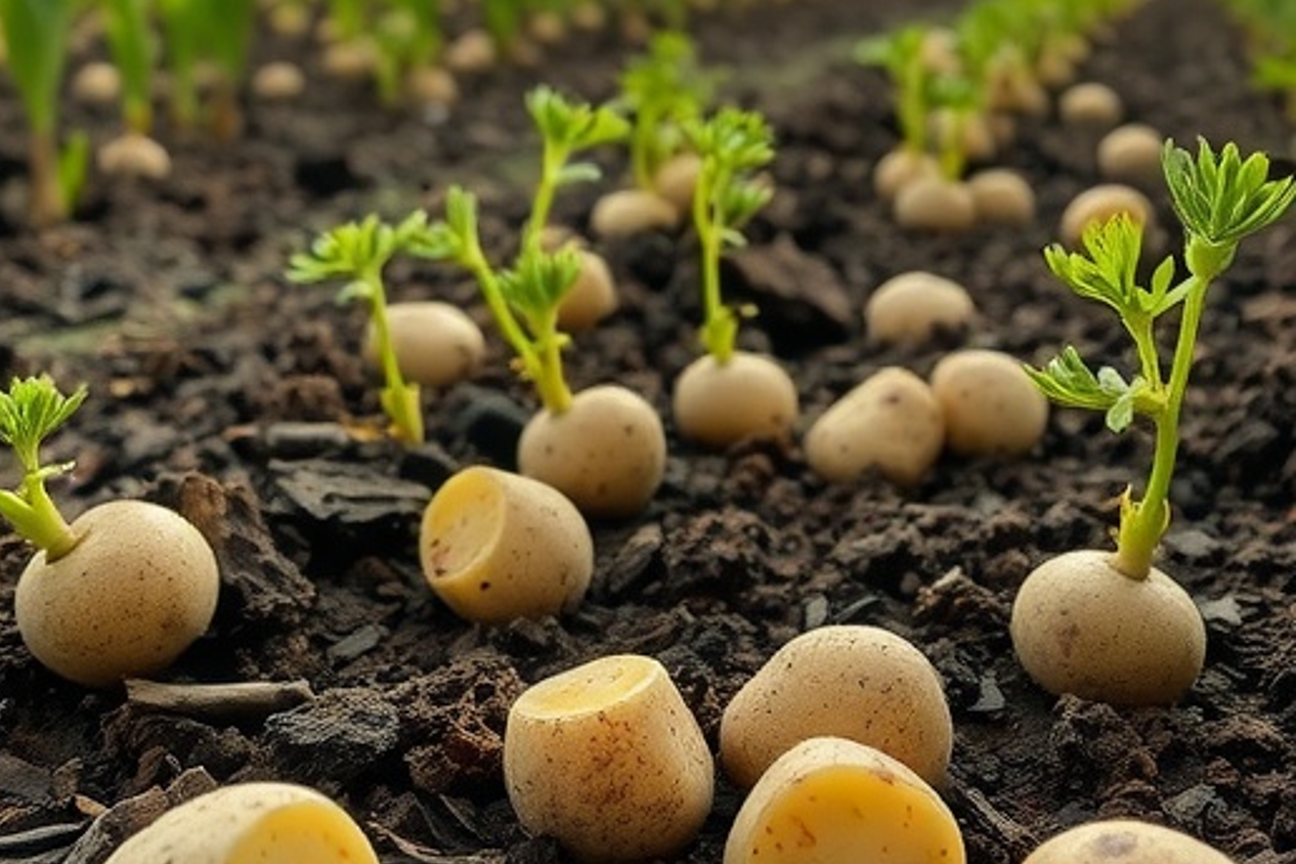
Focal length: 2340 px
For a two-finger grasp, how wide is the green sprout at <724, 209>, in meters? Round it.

0.02 m

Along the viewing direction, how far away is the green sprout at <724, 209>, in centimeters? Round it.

71 cm

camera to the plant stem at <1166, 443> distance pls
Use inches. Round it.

20 in

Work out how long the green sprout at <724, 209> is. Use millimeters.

77 mm

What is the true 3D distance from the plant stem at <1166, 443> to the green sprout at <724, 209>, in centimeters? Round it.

23 cm

